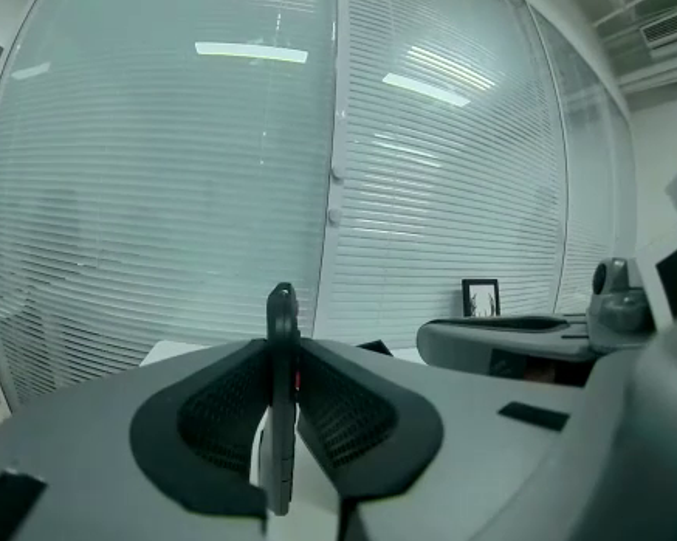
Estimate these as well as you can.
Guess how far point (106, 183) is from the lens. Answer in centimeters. 33.4 cm.
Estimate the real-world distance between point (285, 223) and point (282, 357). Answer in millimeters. 436 mm.
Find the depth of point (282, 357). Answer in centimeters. 9.5 cm.
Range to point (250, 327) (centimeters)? 52.5 cm.
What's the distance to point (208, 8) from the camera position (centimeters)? 29.7 cm.
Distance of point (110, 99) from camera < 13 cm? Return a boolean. False
